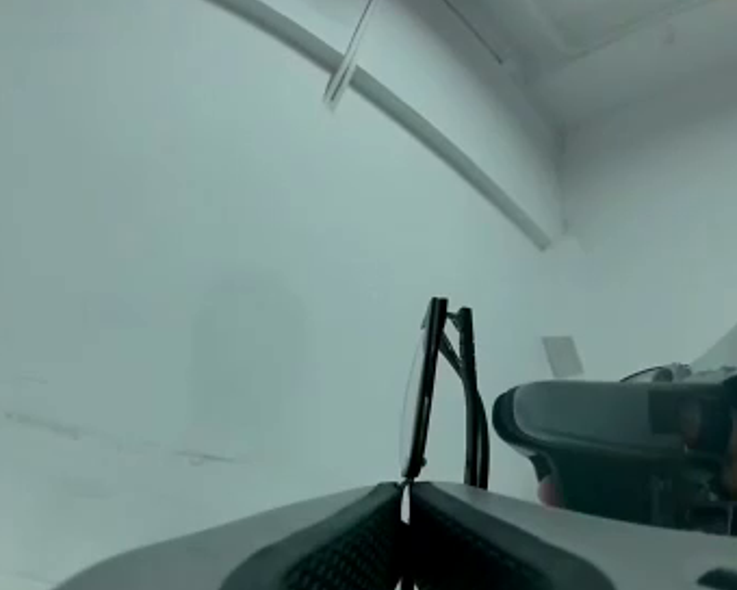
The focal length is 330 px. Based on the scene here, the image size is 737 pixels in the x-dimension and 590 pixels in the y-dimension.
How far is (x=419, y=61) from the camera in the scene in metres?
1.13

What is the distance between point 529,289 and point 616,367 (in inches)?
21.23

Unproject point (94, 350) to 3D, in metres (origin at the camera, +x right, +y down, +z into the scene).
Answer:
(-0.472, 0.085, 0.475)

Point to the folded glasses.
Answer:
[428, 374]

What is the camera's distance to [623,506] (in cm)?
10.4

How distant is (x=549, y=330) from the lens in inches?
55.30

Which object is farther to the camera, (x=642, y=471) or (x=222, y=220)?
(x=222, y=220)

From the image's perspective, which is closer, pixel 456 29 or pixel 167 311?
pixel 167 311

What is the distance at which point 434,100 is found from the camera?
44.12 inches

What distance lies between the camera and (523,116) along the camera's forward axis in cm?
164.6

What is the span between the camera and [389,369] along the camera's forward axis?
83.2 centimetres

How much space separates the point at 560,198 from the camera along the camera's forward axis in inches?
67.90

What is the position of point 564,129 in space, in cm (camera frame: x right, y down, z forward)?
(131.5, -116.9, 191.4)

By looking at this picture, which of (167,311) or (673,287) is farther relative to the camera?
(673,287)

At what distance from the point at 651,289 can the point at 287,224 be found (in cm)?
155.7

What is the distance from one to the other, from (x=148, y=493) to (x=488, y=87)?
6.421 feet

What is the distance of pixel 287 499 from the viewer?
60.4cm

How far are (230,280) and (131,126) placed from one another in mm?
389
